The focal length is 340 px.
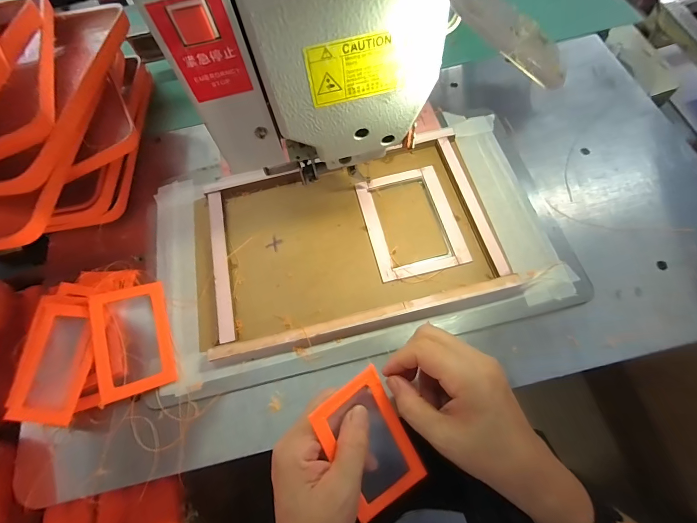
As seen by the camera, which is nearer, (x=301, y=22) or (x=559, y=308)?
(x=301, y=22)

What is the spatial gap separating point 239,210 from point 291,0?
0.821ft

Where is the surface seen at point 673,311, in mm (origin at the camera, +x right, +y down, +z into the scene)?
(299, 46, 314)

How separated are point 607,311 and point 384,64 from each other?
29.3 centimetres

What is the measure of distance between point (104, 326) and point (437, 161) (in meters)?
0.385

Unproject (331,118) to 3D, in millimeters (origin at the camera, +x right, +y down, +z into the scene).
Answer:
(-12, -97, 231)

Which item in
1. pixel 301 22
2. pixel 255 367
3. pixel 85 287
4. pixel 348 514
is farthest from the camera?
pixel 85 287

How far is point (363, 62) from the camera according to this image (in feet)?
0.656

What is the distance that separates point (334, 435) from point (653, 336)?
0.954 ft

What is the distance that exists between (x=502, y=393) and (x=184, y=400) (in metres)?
0.269

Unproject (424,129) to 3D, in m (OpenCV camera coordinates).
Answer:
(0.092, -0.160, 0.413)

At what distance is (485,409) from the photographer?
22.3 cm

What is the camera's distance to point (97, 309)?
329mm

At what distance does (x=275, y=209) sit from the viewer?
38.9 centimetres

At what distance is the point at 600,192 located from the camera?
0.367 metres

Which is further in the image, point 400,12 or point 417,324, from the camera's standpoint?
point 417,324

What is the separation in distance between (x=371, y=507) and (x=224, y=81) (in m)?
0.313

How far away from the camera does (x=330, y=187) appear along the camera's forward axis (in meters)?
0.395

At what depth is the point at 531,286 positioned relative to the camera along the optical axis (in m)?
0.327

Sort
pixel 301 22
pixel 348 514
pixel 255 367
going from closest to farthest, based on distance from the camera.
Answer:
1. pixel 301 22
2. pixel 348 514
3. pixel 255 367

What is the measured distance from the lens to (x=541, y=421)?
2.740ft

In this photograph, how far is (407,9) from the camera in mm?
182

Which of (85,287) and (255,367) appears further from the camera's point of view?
(85,287)
